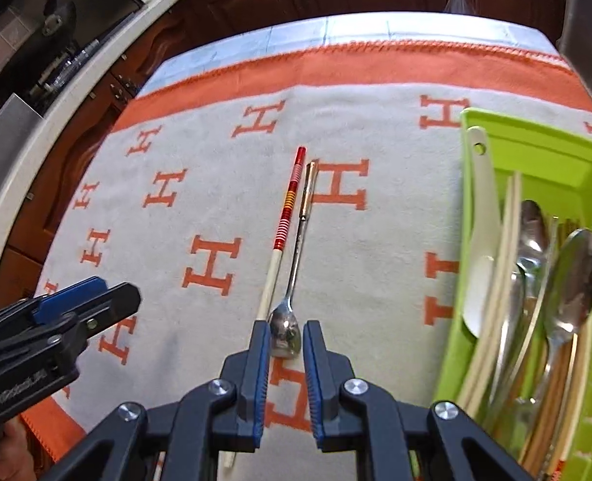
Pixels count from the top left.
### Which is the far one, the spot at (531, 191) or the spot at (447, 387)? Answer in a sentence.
I think the spot at (531, 191).

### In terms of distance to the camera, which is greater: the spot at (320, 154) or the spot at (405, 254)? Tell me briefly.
Farther: the spot at (320, 154)

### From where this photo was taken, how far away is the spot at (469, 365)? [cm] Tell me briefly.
13.3 centimeters, roughly.

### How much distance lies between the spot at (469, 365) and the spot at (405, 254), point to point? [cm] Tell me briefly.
Best guess: 7.8 centimeters.

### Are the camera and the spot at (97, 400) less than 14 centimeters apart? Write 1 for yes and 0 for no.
0

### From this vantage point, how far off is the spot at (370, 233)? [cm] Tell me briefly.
Around 18.9 centimeters.

